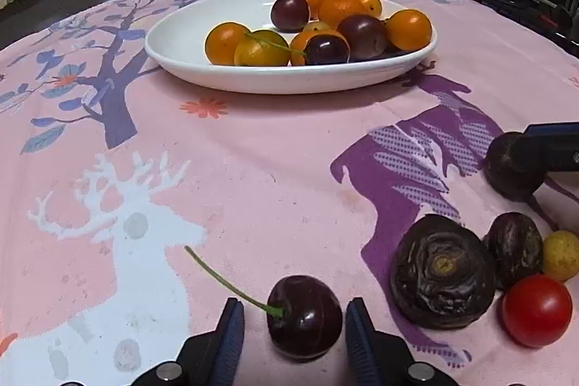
Someone ordered these by distance from the lens, farthest first: the dark plum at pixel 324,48, then the dark cherry at pixel 305,333. Is that correct or wrong? correct
If each half of the frame held a separate inventory, which half's inventory, left or right, would be missing the pink printed cloth at pixel 52,197? right
Would a stick that only spans the distance from the camera to the dark plum be long enough to touch the dark cherry at pixel 305,333 from the camera? yes
